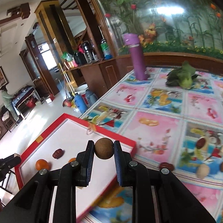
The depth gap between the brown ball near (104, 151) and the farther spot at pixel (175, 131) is 10.4 cm.
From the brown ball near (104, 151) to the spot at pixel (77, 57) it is 170.1 cm.
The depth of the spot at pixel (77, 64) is 152.2 cm.
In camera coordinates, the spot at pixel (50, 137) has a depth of 29.5 cm.
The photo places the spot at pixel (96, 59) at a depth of 151.1 cm.
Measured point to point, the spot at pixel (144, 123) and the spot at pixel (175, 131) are 8.4 cm apart.
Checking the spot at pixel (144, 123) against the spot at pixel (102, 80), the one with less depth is the spot at pixel (144, 123).
